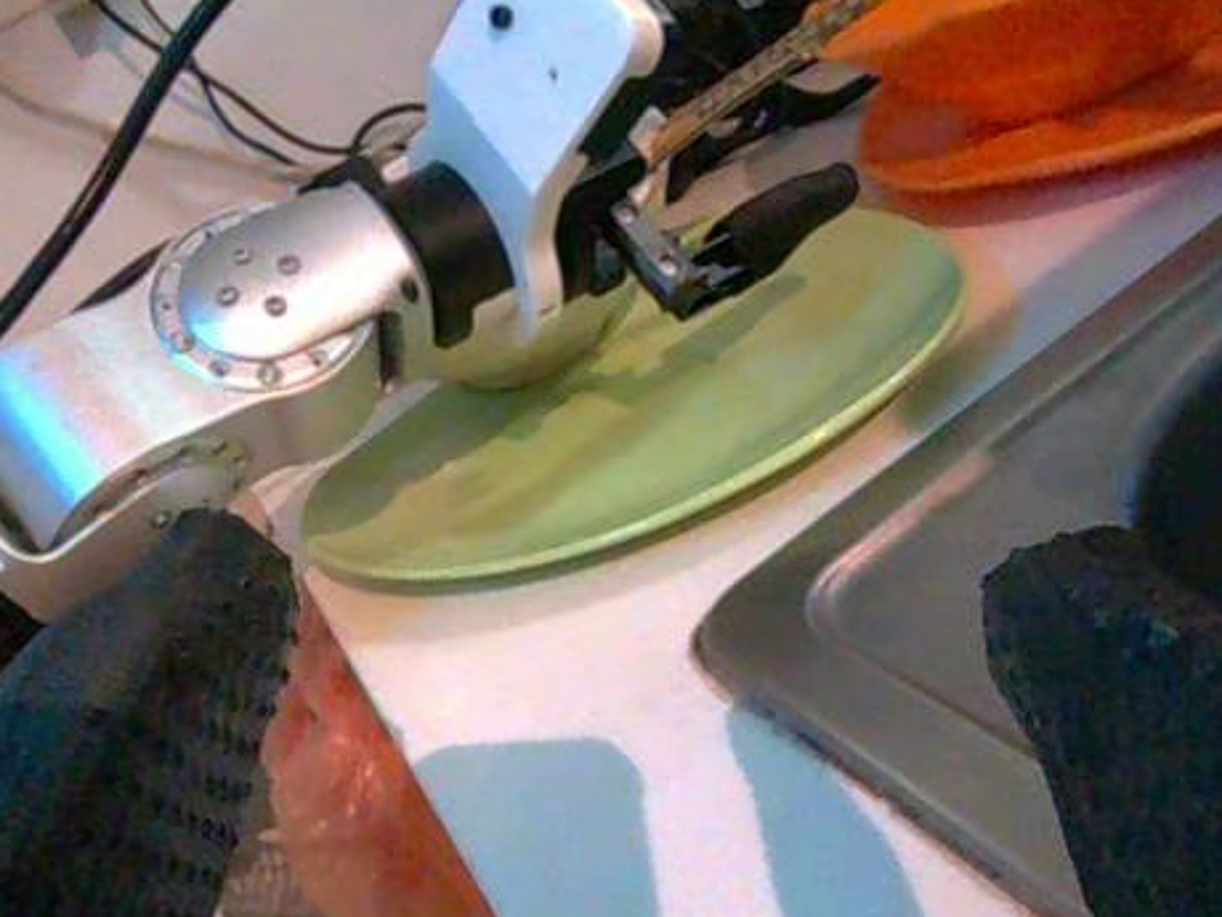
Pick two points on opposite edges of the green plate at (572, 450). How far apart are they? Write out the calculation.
True size: about 21.7 cm
Edges: (316, 565), (961, 277)
Apparent size = sqrt((961 - 316)^2 + (565 - 277)^2) = 706 px
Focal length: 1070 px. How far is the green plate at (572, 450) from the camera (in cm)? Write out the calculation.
Distance from the camera = focal length * true size / apparent size = 1070 * 21.7 / 706 = 32.9 cm
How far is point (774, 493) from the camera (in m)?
0.277
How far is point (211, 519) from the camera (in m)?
0.096
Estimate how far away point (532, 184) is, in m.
0.256
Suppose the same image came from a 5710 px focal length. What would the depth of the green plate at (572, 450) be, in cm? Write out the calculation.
Distance from the camera = focal length * true size / apparent size = 5710 * 21.7 / 706 = 175.5 cm
